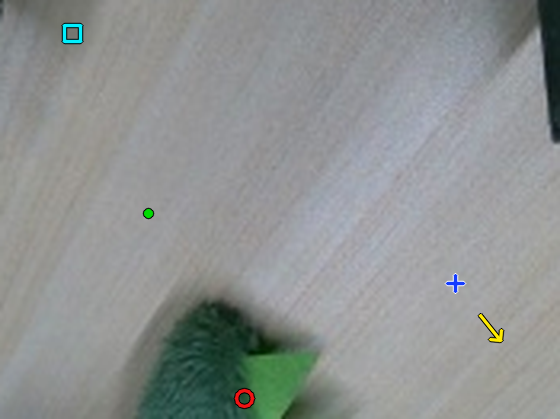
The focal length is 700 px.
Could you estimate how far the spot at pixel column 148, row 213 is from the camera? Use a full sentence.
In camera coordinates, the spot at pixel column 148, row 213 has a depth of 12.4 centimetres.
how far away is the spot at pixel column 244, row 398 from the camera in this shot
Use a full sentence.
Along the camera's viewing axis, the spot at pixel column 244, row 398 is 13.2 centimetres out.
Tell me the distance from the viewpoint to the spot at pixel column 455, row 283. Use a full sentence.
The camera sees the spot at pixel column 455, row 283 at a depth of 12.8 centimetres.
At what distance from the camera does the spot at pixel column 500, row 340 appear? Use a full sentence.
The image puts the spot at pixel column 500, row 340 at a depth of 13.5 centimetres.
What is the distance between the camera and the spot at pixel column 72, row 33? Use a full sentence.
The camera sees the spot at pixel column 72, row 33 at a depth of 10.6 centimetres.
